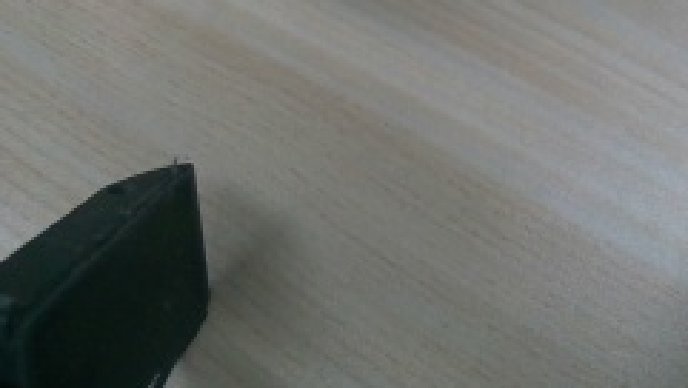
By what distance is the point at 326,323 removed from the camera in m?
0.098

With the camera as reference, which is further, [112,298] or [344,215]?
[344,215]

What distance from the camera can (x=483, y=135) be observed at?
10.6 centimetres

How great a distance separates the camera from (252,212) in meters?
0.107

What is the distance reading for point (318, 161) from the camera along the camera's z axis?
109mm

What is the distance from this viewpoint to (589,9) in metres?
0.113

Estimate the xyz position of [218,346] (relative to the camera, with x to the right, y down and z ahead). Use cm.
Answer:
(-1.8, 2.3, 10.0)

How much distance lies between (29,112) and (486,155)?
8.3 cm

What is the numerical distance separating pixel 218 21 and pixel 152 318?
2.70 inches

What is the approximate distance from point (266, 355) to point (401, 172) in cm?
3.6

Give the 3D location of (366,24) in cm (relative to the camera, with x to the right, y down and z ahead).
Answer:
(0.5, -3.3, 11.9)

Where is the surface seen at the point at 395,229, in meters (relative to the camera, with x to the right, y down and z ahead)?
(0.009, 0.006, 0.102)

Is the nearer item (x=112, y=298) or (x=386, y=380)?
(x=112, y=298)

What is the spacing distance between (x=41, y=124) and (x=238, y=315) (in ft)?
0.173

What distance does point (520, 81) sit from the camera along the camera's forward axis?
0.109 metres

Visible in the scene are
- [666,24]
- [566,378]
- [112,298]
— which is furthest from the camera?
[666,24]

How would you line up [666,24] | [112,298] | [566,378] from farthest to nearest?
[666,24] → [566,378] → [112,298]

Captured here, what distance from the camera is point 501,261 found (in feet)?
0.320

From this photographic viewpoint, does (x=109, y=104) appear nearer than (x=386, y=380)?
No

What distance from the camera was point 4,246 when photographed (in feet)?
0.366

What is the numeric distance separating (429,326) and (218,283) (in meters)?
0.034

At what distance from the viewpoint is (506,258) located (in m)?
0.097

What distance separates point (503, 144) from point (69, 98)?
0.261ft
